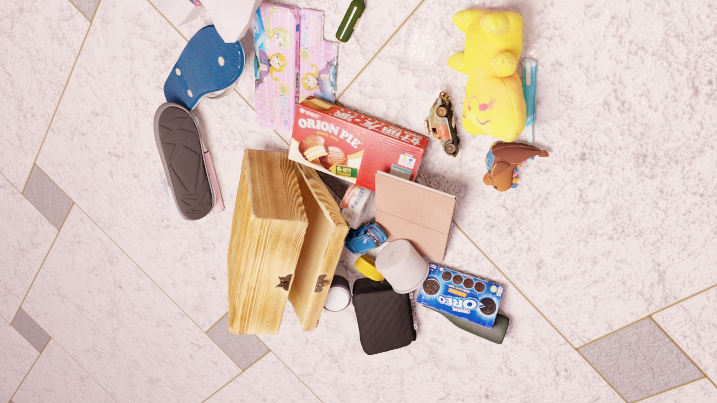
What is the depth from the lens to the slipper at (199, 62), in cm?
99.8
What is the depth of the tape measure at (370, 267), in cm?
103.3
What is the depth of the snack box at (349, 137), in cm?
92.4
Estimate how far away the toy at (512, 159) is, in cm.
84.4
